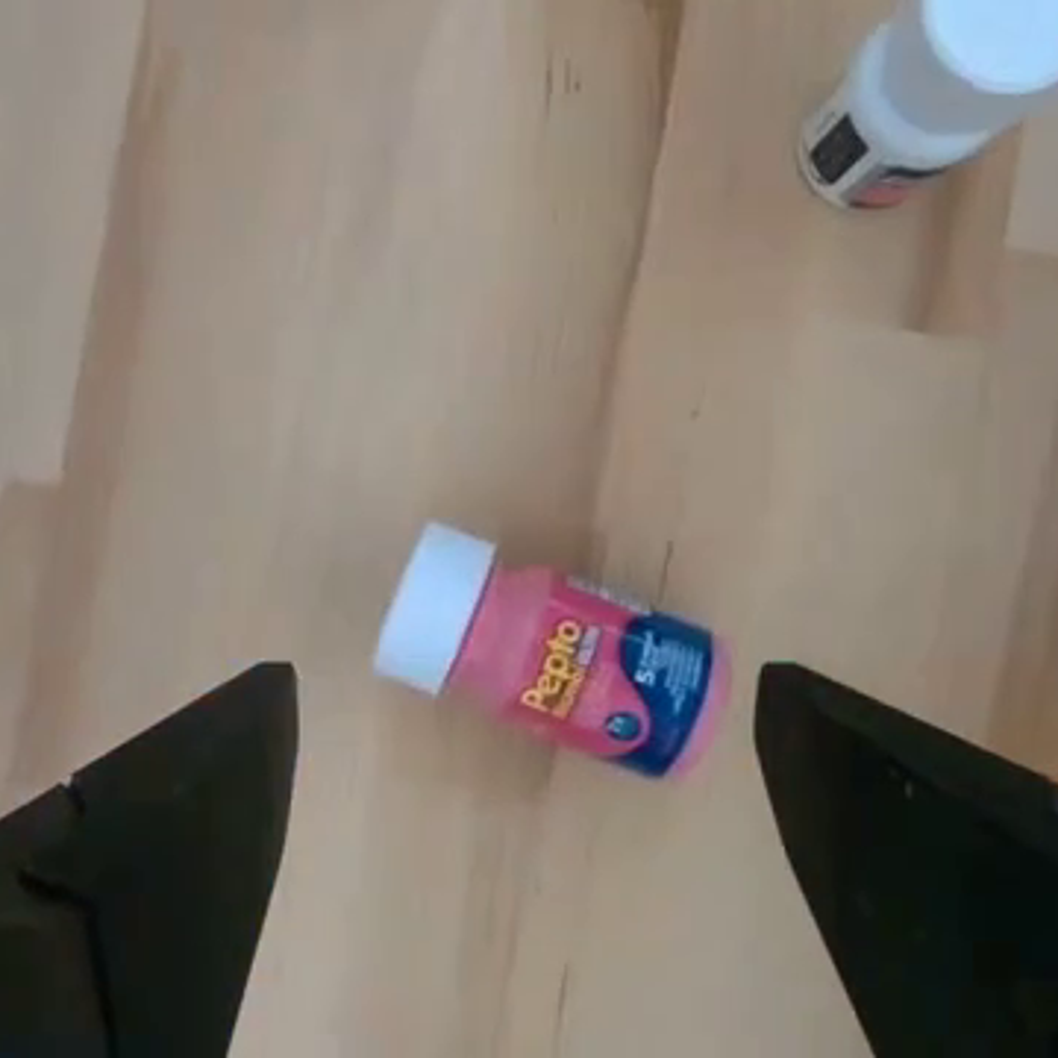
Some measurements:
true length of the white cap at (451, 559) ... 3.7 cm
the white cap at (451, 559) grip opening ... 1.7 cm
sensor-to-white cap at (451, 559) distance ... 21.3 cm
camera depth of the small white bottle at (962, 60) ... 17.9 cm
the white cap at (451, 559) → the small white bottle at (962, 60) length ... 14.1 cm
